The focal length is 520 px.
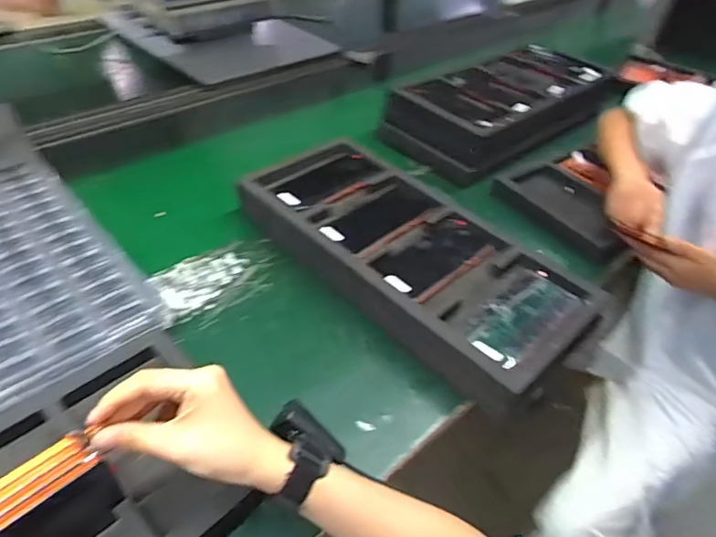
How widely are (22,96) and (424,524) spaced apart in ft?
4.59

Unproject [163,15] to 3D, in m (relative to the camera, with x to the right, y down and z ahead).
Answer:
(-0.483, -0.628, 1.297)

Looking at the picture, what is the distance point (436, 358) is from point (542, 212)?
1.221 ft

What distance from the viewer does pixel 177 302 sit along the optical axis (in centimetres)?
66.2

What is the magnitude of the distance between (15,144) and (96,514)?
2.151 ft

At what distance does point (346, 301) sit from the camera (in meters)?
0.67

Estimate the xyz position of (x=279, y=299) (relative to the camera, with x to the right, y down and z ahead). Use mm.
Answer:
(-102, 40, 687)

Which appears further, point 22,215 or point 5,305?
point 22,215

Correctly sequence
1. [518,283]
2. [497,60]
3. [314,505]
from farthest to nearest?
[497,60] > [518,283] > [314,505]

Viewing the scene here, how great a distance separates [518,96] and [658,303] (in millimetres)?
494

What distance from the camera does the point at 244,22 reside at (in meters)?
1.33

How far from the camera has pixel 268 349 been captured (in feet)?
2.07

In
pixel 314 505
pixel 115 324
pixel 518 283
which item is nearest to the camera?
pixel 314 505

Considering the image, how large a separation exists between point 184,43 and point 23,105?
1.425 ft

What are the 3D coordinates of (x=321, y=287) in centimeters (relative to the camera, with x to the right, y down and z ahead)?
(-4.8, 2.5, 69.2)

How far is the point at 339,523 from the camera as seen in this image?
1.437 feet

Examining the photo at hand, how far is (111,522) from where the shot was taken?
432mm

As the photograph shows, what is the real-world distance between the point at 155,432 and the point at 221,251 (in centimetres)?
39.3

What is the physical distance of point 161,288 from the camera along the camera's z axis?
67.6 centimetres

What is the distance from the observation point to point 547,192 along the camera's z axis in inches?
35.42

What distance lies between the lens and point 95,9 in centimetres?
138.1

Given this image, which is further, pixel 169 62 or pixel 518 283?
pixel 169 62

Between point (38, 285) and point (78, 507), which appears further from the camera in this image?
point (38, 285)
